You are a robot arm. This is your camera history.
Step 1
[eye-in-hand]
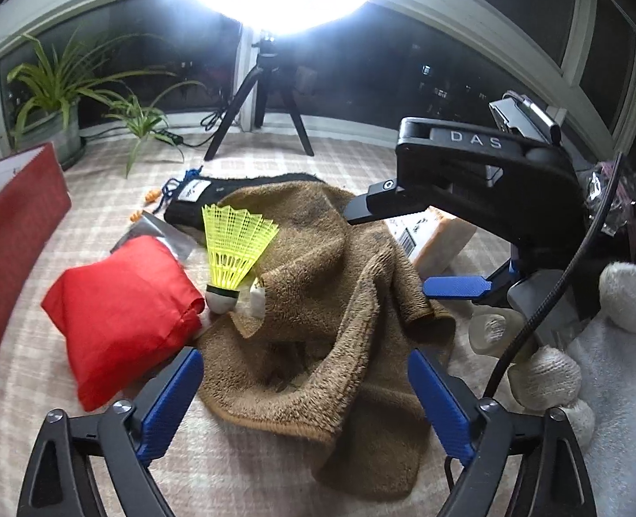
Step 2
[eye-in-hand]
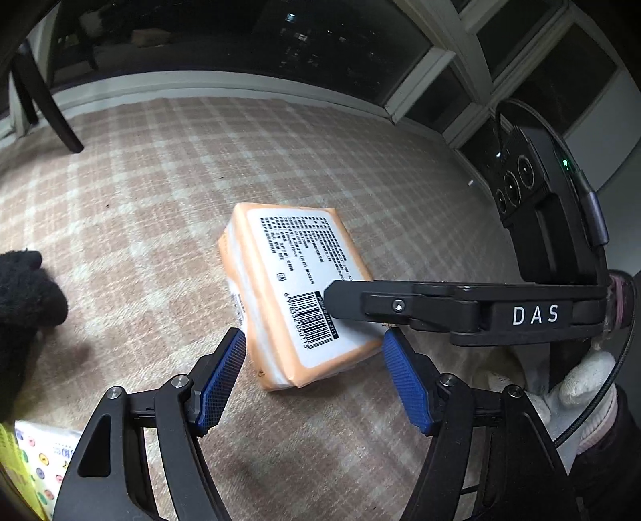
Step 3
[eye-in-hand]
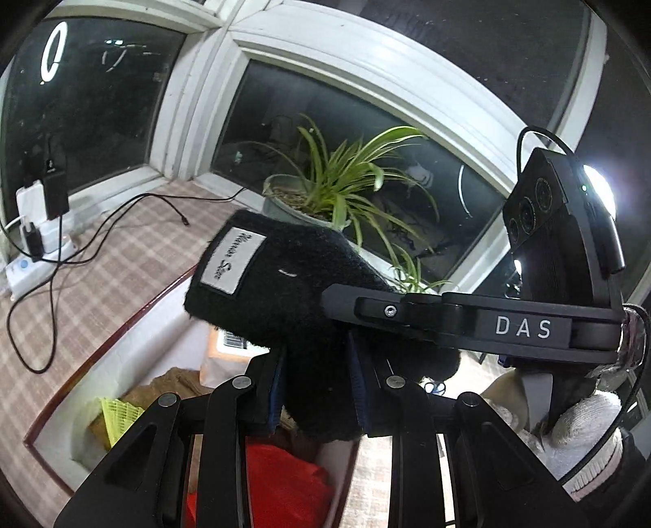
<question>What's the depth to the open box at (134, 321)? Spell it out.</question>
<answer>Fourteen centimetres.</answer>
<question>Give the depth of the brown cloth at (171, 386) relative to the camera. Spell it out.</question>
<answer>Seventeen centimetres.</answer>
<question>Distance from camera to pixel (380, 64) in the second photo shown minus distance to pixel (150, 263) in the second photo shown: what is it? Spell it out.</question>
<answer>Thirty-one centimetres.</answer>
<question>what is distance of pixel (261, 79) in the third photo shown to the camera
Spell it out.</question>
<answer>Thirty-nine centimetres.</answer>
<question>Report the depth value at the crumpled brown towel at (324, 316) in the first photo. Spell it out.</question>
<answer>Nineteen centimetres.</answer>
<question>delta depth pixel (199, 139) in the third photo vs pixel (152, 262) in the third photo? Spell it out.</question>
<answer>Fourteen centimetres.</answer>
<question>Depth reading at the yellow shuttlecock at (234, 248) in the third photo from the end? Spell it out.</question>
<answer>Twenty-one centimetres.</answer>
